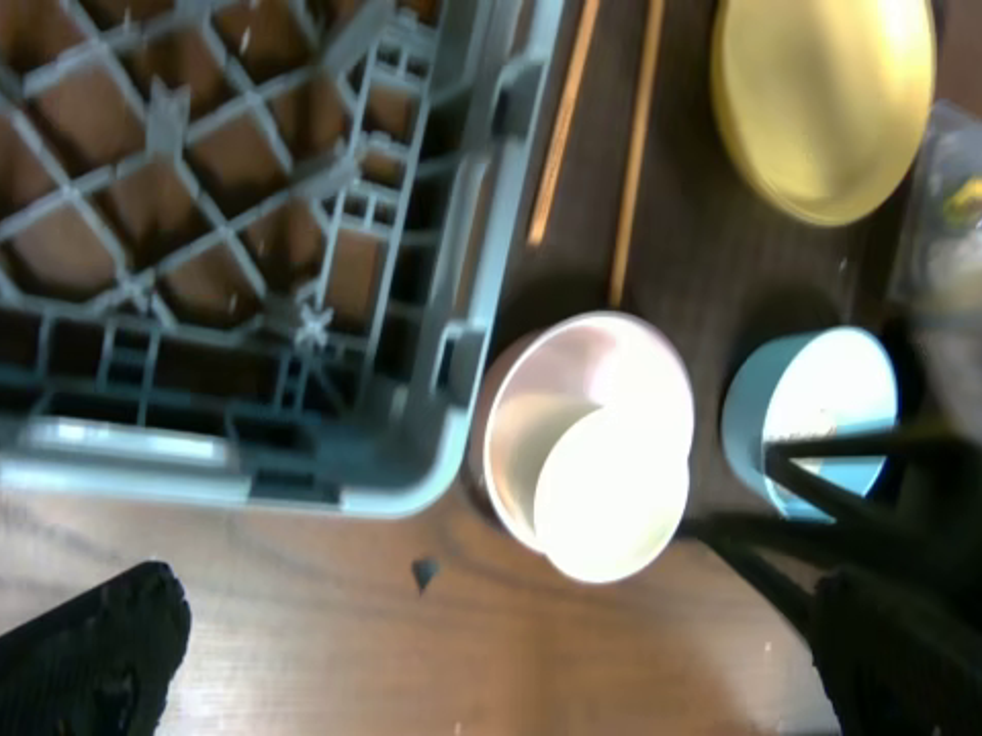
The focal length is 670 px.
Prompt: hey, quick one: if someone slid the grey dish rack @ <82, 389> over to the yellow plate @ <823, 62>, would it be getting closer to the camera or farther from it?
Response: farther

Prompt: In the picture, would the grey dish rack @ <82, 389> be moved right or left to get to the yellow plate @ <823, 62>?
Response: right

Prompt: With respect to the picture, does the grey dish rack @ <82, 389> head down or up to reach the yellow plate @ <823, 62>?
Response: up

